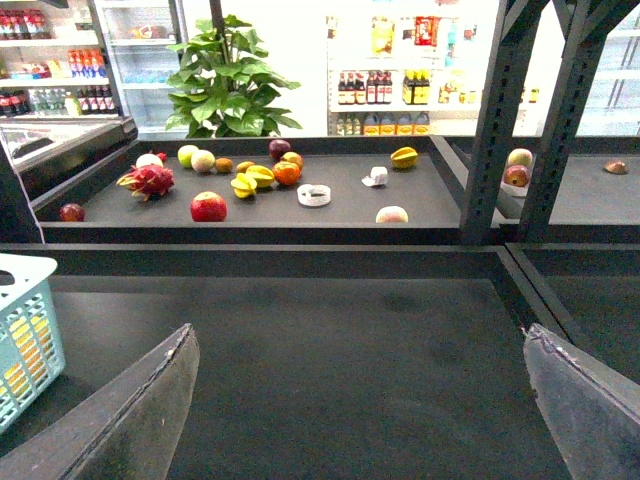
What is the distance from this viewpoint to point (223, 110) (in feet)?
6.739

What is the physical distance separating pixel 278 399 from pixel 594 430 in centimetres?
56.1

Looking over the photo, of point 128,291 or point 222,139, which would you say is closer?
point 128,291

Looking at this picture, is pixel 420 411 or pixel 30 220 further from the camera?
pixel 30 220

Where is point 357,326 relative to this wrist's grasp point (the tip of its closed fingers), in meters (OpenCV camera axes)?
(0.058, 0.125, 0.617)

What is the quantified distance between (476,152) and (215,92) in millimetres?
1730

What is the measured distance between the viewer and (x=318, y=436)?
1.761 feet

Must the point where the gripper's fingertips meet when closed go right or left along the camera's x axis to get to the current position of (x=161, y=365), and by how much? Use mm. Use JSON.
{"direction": "left", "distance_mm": 40}

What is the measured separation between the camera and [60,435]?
65 millimetres

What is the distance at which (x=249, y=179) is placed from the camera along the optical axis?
1201 mm

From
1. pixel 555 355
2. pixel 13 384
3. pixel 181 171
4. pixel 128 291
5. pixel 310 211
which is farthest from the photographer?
pixel 181 171

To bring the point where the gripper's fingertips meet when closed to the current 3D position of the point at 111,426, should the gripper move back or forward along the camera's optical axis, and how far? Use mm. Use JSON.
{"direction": "back", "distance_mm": 34}

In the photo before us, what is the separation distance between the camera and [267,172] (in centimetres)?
123.6

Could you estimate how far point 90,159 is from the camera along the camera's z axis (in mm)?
1263

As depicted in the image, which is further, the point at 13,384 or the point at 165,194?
the point at 165,194

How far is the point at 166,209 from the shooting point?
1.135m

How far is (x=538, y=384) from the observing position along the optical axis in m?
0.093

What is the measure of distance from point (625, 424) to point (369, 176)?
1261 millimetres

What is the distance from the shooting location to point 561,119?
70.9cm

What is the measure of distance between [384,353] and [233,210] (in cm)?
64.3

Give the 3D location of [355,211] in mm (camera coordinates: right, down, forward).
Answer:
(96, -91, 1097)

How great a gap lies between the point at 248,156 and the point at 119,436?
1.504 meters

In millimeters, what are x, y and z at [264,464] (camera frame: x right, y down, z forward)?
(-72, 282, 506)

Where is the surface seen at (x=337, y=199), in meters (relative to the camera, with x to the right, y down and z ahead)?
(0.049, -0.132, 1.168)

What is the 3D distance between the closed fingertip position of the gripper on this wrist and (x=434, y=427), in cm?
52.1

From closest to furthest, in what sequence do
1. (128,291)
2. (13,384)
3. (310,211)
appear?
(13,384)
(128,291)
(310,211)

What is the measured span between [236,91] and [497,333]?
195.7 centimetres
